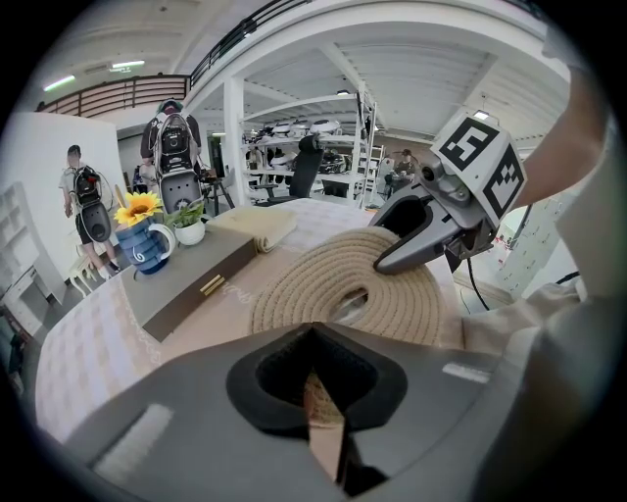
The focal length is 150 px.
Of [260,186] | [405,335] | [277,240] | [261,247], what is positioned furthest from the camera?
[260,186]

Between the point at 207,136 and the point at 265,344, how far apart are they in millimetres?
5570

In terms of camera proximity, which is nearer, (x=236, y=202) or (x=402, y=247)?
(x=402, y=247)

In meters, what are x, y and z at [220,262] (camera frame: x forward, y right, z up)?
(0.217, -0.149, -0.021)

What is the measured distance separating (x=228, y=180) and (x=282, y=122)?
1.245 metres

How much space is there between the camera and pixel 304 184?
4.241 feet

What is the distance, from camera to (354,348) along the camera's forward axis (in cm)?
6.6

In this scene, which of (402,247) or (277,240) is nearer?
(402,247)

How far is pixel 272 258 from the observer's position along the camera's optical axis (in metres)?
0.300

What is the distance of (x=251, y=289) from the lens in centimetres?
22.7

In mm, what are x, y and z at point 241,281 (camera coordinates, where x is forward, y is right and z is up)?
(240, -124, -56)

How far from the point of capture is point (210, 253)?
0.759ft

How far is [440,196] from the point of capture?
123 millimetres

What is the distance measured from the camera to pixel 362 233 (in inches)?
6.33

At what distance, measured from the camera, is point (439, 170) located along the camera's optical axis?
0.111 metres

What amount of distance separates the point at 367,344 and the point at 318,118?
8.070 feet

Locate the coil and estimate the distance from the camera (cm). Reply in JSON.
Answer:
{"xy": [343, 284], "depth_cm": 14.6}

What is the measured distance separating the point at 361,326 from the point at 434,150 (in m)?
0.201
